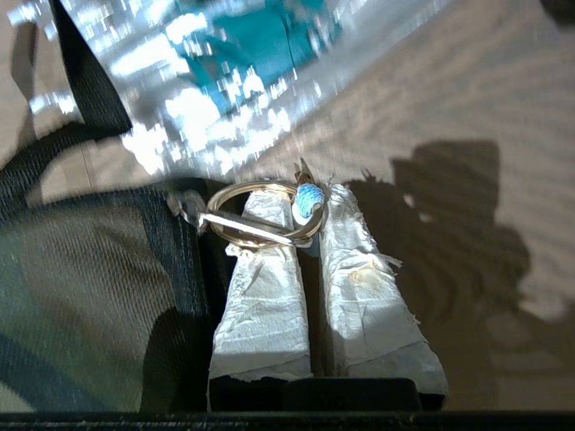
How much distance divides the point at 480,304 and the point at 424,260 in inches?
1.84

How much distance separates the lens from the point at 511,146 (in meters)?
0.259

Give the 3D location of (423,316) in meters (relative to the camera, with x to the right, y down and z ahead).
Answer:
(0.093, 0.070, 0.269)

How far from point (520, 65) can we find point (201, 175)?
224mm

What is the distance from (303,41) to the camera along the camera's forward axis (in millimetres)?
251

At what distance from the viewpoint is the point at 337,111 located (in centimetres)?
27.0

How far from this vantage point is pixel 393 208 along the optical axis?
268 mm

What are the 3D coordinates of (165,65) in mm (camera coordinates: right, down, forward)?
(-83, -101, 257)

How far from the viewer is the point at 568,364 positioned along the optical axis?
25.9 cm

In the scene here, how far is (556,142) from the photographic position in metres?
0.256

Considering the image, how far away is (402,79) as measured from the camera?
26.4cm

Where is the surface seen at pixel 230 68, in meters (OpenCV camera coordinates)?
(-0.038, -0.098, 0.256)

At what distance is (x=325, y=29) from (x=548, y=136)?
0.526 feet

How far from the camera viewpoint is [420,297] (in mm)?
269

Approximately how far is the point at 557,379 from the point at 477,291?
77 mm

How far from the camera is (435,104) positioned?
10.36 inches

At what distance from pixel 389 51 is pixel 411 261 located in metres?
0.144

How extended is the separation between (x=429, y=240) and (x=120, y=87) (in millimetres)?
237
